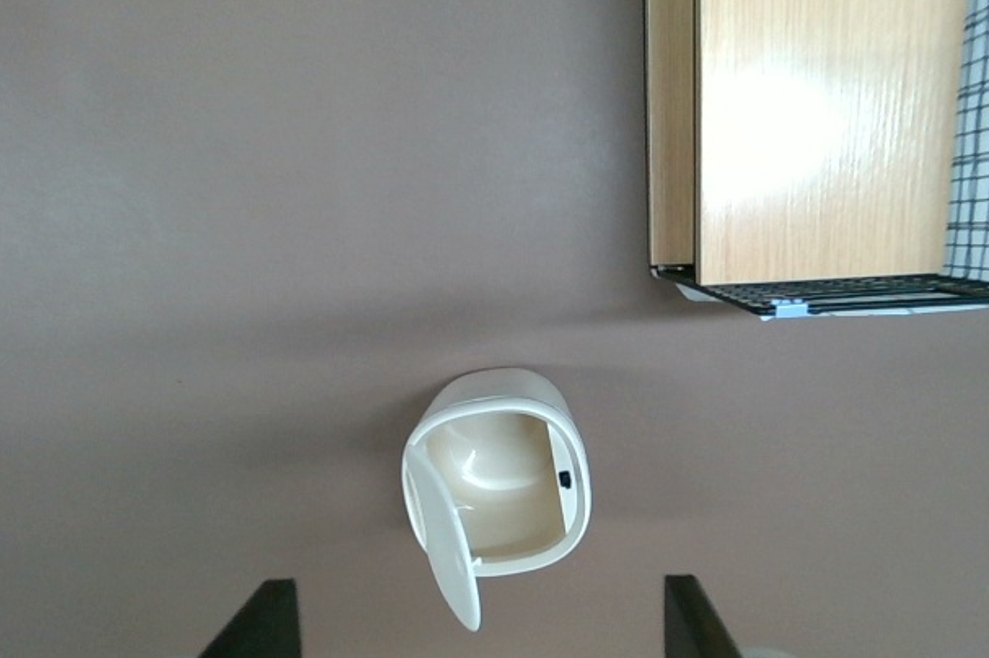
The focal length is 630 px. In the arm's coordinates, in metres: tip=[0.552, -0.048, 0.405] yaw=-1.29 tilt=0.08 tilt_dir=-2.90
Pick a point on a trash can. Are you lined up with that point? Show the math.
Trash can: at (517, 484)
Where the gripper would land: (519, 318)
Gap right in the picture ≈ -0.004 m
Gap up in the picture ≈ -0.129 m
Picture right, in the arm's axes = (cos(yaw), sin(yaw)) = (cos(-1.29), sin(-1.29)) = (0.277, -0.961)
Picture up, in the arm's axes = (-sin(yaw), cos(yaw)) = (0.961, 0.277)
Move = gap right × picture right + gap up × picture up = -0.004 × (0.277, -0.961) + (-0.129) × (0.961, 0.277) = (-0.125, -0.032) m
Goal = tip + move = (0.552, -0.048) + (-0.125, -0.032) = (0.427, -0.080) m
Length of the move = √((-0.125)² + (-0.032)²) = 0.129 m
Lined up (within 0.02 m)? 0.129 ≥ 0.02, so no
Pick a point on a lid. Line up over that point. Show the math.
Lid: at (442, 543)
Where the gripper would land: (519, 318)
Gap right in the picture ≈ -0.052 m
Gap up in the picture ≈ -0.127 m
Picture right, in the arm's axes = (cos(yaw), sin(yaw)) = (cos(-1.29), sin(-1.29)) = (0.277, -0.961)
Picture up, in the arm's axes = (-sin(yaw), cos(yaw)) = (0.961, 0.277)
Move = gap right × picture right + gap up × picture up = -0.052 × (0.277, -0.961) + (-0.127) × (0.961, 0.277) = (-0.136, 0.015) m
Goal = tip + move = (0.552, -0.048) + (-0.136, 0.015) = (0.416, -0.033) m
Length of the move = √((-0.136)² + 0.015²) = 0.137 m
Lined up before the move (within 0.02 m)? 0.137 ≥ 0.02, so no
